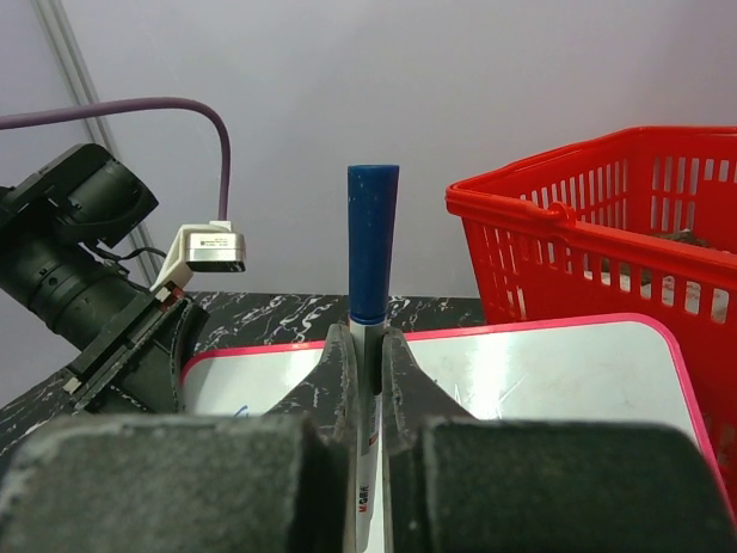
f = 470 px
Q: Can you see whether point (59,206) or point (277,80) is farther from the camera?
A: Point (277,80)
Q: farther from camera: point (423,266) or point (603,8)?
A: Point (423,266)
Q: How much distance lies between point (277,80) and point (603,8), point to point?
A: 449 mm
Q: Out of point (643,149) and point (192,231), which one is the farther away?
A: Point (643,149)
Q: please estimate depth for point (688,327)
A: 296 mm
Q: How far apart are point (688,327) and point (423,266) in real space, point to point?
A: 489 mm
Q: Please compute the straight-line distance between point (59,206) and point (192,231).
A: 89 mm
